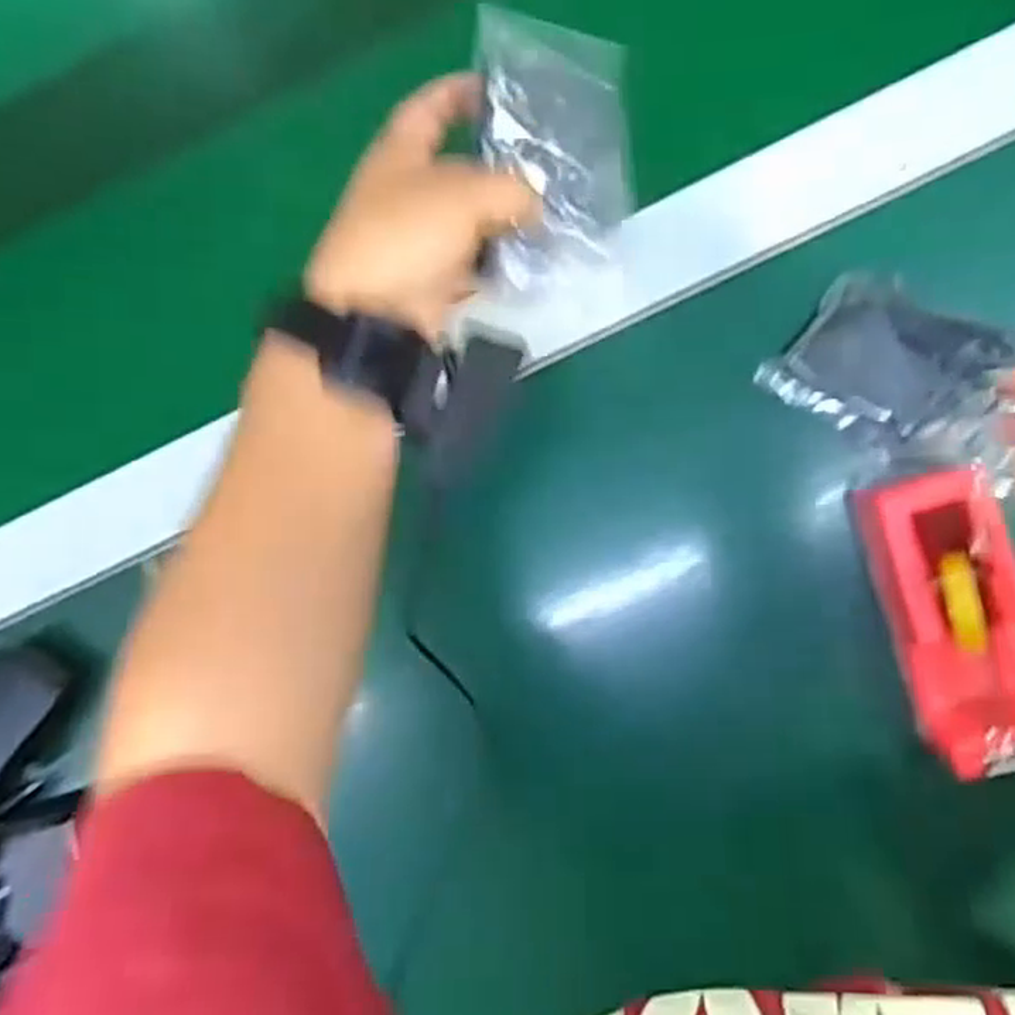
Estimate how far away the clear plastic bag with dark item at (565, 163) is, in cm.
43.3
